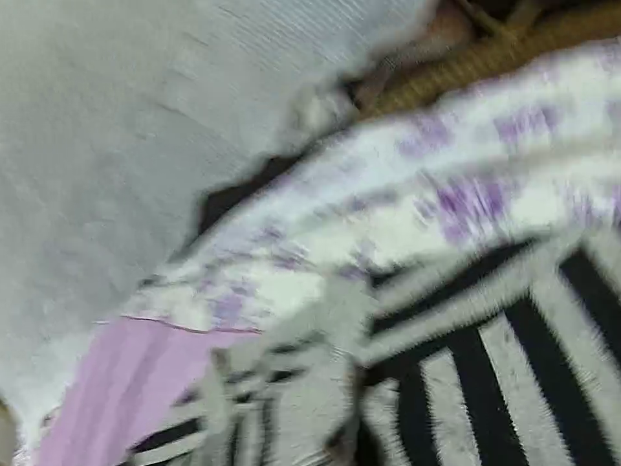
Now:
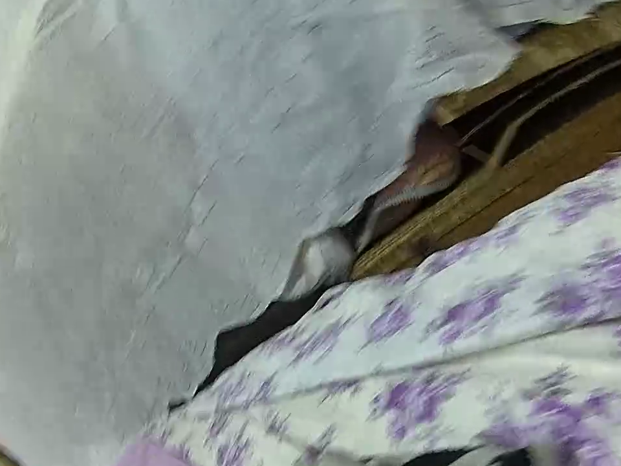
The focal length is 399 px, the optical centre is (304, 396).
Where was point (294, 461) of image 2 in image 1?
[318, 286]
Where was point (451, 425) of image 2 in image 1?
[523, 217]
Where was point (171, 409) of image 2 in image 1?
[147, 284]
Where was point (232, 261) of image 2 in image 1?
[222, 118]
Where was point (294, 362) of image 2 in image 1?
[308, 194]
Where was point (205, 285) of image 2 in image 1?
[189, 145]
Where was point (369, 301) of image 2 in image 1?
[394, 132]
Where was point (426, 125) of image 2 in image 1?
out of view
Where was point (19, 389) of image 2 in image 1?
out of view
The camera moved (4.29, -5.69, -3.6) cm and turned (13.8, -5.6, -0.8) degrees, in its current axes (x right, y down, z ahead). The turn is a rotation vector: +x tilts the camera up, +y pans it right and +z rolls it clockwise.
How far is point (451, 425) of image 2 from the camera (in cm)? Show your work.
In image 1: (523, 217)
Lens distortion: too large to triangulate
Depth by eye: about 18.6 cm
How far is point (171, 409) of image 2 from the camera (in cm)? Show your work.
In image 1: (147, 284)
Lens distortion: too large to triangulate
Depth by eye: about 74.9 cm
